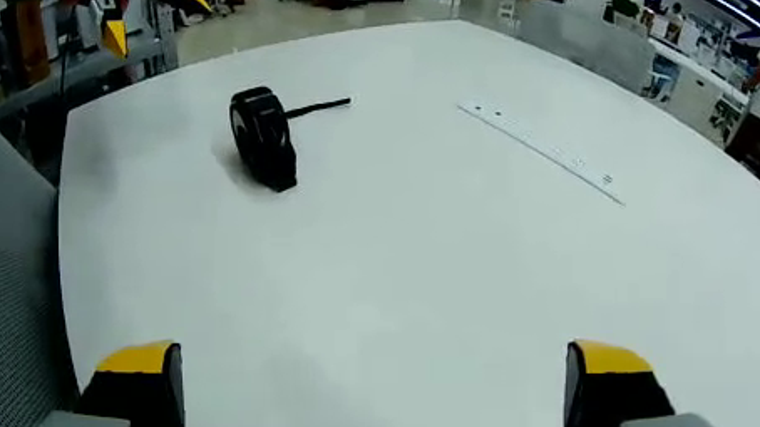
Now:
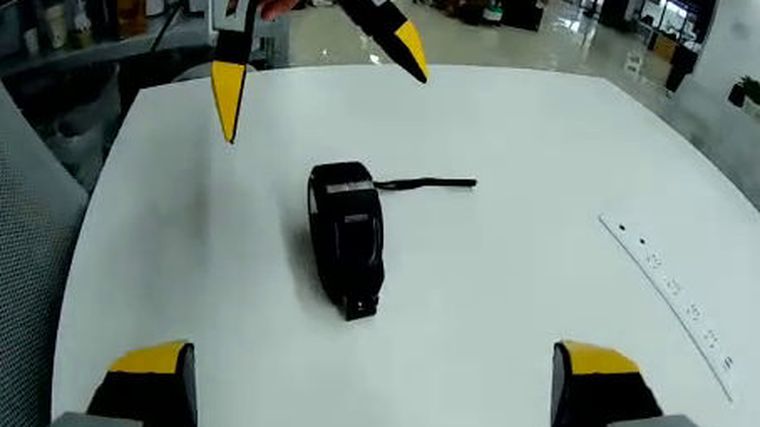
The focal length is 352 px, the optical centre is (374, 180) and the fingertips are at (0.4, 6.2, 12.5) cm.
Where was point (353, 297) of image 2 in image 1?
[278, 178]
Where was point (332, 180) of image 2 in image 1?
[248, 96]
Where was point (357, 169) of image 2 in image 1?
[264, 90]
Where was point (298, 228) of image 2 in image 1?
[229, 155]
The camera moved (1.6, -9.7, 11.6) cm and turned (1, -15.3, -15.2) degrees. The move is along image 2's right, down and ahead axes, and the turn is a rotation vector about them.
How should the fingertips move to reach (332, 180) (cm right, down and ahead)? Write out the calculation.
In image 1: (248, 96)
Lens distortion: too large to triangulate
Depth ≈ 24.4 cm
Right of the camera = (x − centre x) × depth / focal length = (332 − 374) × 24.4 / 352 = -2.9 cm
Down from the camera = (y − centre y) × depth / focal length = (180 − 180) × 24.4 / 352 = 0.0 cm
From the fingertips = (right, down, depth) − fingertips = (-2.9, 0.0, 24.4) − (0.4, 6.2, 12.5) = (-3.3, -6.2, 11.9) cm
Between the fingers? no
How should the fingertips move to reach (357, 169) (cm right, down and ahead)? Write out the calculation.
In image 1: (264, 90)
Lens distortion: too large to triangulate
Depth ≈ 25.5 cm
Right of the camera = (x − centre x) × depth / focal length = (357 − 374) × 25.5 / 352 = -1.2 cm
Down from the camera = (y − centre y) × depth / focal length = (169 − 180) × 25.5 / 352 = -0.8 cm
From the fingertips = (right, down, depth) − fingertips = (-1.2, -0.8, 25.5) − (0.4, 6.2, 12.5) = (-1.6, -7.0, 13.0) cm
Between the fingers? no
